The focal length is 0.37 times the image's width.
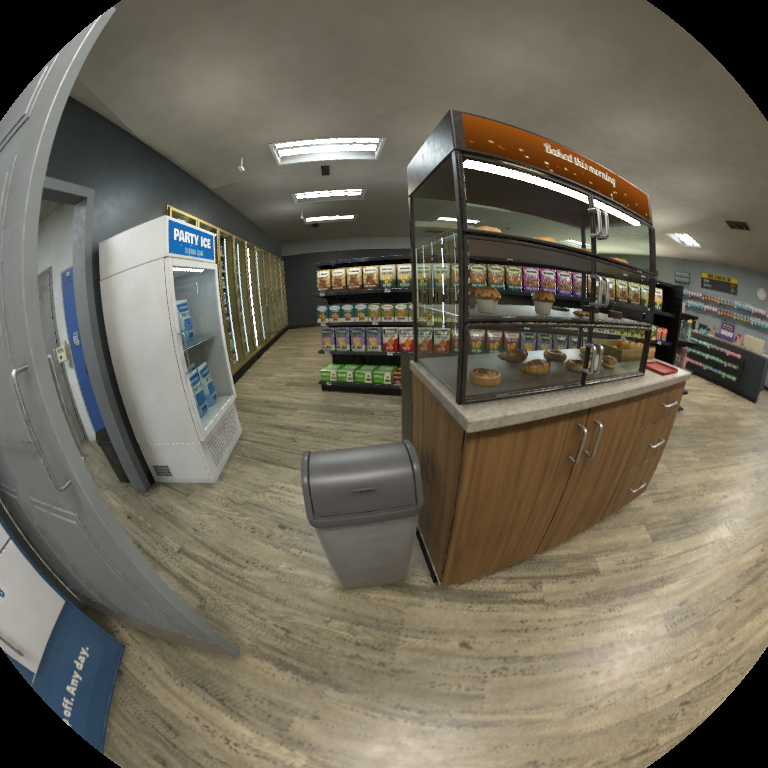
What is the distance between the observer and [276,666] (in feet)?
1.97

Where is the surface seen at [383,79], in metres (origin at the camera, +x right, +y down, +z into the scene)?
(-0.003, -2.076, 1.094)

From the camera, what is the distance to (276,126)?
1551mm

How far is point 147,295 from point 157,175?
1.48 metres

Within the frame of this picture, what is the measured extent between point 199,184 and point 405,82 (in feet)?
8.41

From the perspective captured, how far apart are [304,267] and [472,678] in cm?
908.3

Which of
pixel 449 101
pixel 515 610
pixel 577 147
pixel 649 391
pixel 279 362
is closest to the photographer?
pixel 649 391

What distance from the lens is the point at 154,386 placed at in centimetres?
134.4

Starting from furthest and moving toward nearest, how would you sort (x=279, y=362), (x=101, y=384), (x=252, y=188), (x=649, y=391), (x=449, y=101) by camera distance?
(x=279, y=362) → (x=252, y=188) → (x=449, y=101) → (x=101, y=384) → (x=649, y=391)

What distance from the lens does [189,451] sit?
152.6 centimetres

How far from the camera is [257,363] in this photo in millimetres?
4647

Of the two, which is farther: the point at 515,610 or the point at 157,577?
the point at 515,610

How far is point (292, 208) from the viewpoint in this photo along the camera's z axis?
13.579 feet

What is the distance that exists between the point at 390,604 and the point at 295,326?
849.4 centimetres

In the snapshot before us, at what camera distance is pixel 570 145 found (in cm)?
158.6

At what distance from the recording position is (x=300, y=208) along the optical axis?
4216mm

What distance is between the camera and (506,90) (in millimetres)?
1063

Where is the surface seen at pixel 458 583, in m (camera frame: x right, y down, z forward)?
(0.326, 0.874, 0.982)

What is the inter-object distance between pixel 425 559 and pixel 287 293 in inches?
332.70

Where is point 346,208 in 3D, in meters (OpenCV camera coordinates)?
(-0.710, -3.325, 4.567)

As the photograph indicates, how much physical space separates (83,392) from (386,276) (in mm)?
3132

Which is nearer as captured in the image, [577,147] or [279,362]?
[577,147]

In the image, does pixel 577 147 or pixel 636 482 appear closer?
pixel 636 482
